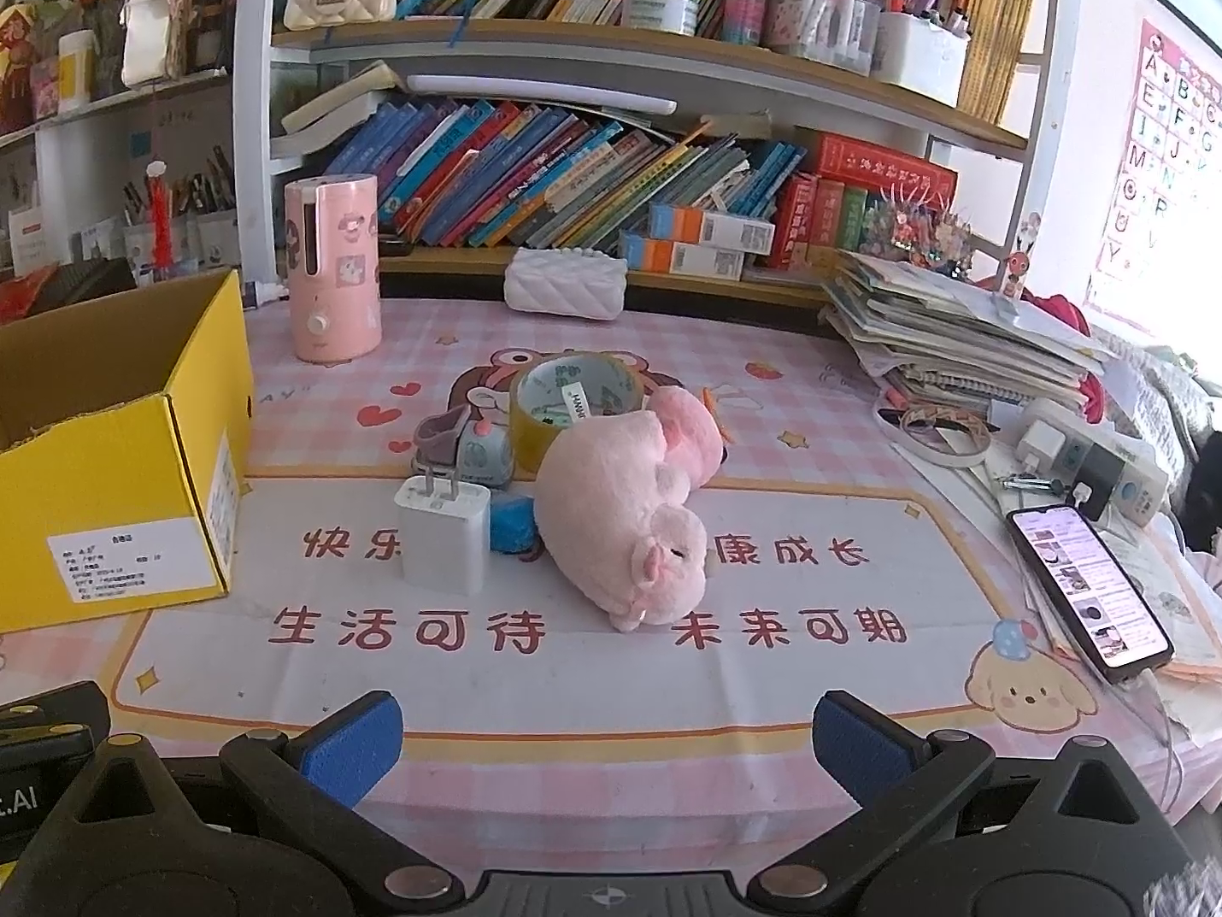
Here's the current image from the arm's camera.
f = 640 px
Q1. Would a person facing the camera see the phone to the right of the pink plush toy?
A1. No

Q2. To make space for a caption beside the pink plush toy, away from the phone, should the image be padded on the left or right edge?
A2. Left

